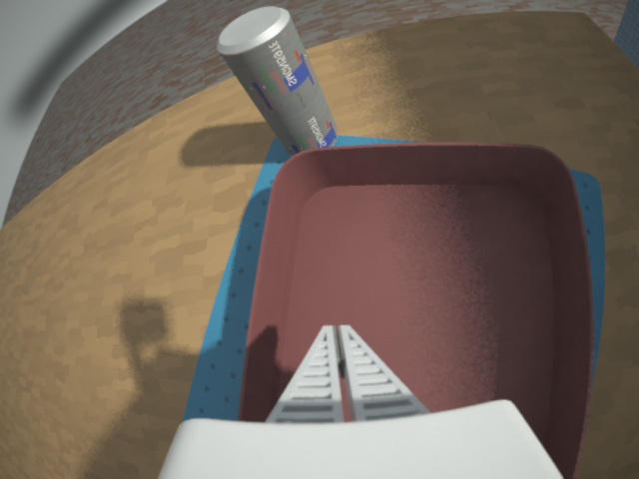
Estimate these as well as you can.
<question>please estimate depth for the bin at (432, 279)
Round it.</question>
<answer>~0.21 m</answer>
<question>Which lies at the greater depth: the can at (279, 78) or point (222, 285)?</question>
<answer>Point (222, 285)</answer>
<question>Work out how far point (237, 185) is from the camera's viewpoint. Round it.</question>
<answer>~0.29 m</answer>
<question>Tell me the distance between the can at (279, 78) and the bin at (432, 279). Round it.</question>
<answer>~0.17 m</answer>
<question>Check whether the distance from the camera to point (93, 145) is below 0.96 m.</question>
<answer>No</answer>
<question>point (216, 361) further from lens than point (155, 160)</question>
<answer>No</answer>
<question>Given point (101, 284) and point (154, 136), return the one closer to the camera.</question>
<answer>Point (101, 284)</answer>
